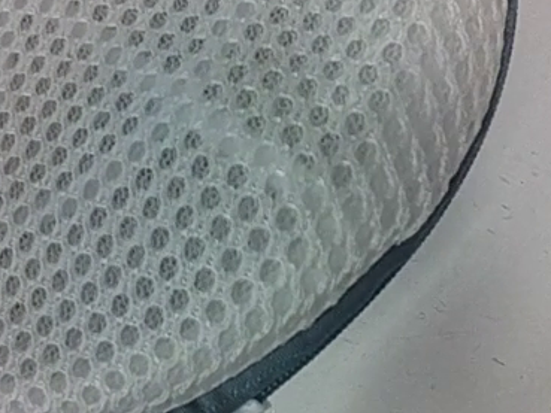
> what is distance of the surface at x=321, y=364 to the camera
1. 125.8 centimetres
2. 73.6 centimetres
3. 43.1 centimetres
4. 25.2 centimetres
4
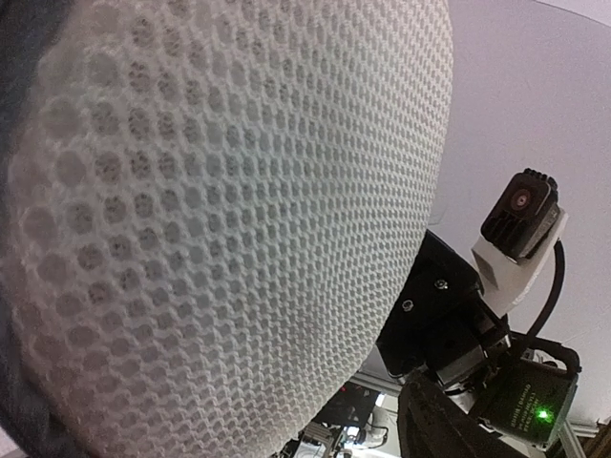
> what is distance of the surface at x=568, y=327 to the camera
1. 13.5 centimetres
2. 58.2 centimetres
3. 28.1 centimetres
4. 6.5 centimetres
2
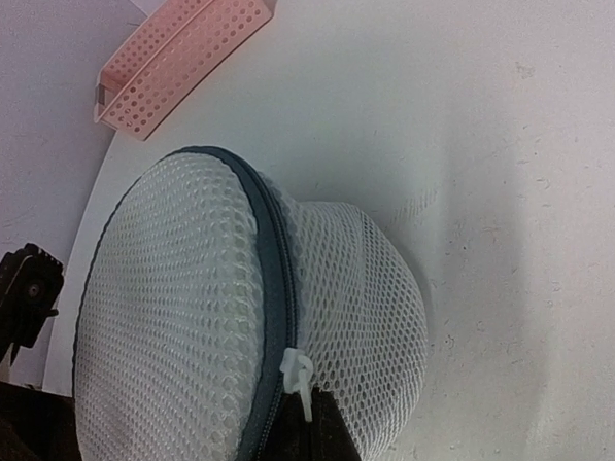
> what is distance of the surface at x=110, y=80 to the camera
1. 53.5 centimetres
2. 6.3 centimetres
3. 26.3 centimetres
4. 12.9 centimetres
1
